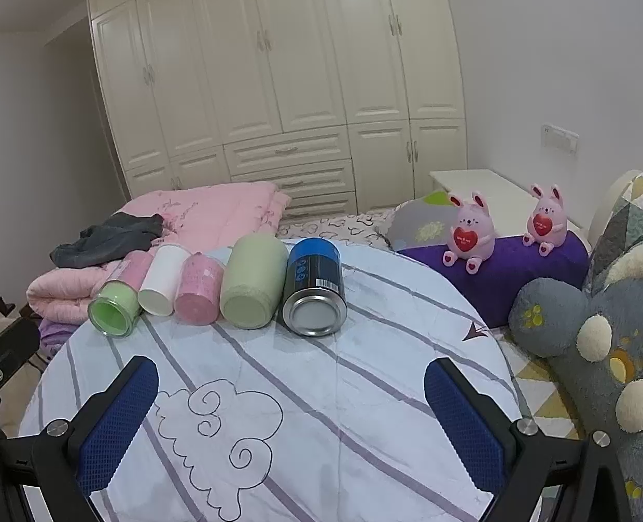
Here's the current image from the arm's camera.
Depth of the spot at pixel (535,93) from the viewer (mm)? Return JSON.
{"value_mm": 1005}
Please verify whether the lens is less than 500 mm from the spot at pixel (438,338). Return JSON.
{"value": true}
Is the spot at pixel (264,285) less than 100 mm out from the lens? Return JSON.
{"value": false}
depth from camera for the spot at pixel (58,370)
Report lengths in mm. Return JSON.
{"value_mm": 299}
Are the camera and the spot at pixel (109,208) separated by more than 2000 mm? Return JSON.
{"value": true}
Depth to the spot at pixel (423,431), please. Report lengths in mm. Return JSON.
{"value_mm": 214}
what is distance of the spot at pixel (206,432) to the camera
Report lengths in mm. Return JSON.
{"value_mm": 233}
